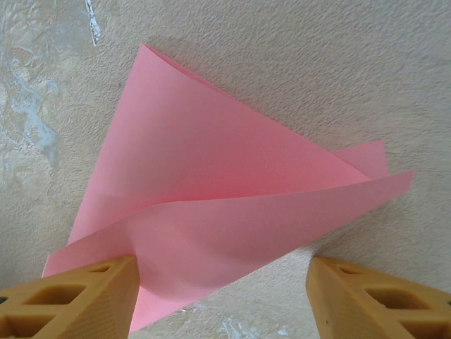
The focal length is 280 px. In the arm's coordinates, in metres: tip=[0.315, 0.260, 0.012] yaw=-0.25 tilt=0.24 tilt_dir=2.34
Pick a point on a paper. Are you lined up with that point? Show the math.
Paper: at (206, 190)
Spot straight below the gripper: (225, 268)
Gap right in the picture ~ -0.005 m
Gap up in the picture ~ 0.029 m
Picture right, in the arm's axes = (cos(yaw), sin(yaw)) = (cos(-0.25), sin(-0.25)) = (0.969, -0.247)
Picture up, in the arm's axes = (-sin(yaw), cos(yaw)) = (0.247, 0.969)
Move = gap right * picture right + gap up * picture up = -0.005 * (0.969, -0.247) + 0.029 * (0.247, 0.969) = (0.002, 0.029) m
New position = tip + move = (0.315, 0.260) + (0.002, 0.029) = (0.317, 0.289) m
Distance to move = sqrt(0.002**2 + 0.029**2) = 0.029 m
Lined up (within 0.02 m)? 0.029 >= 0.02, so no
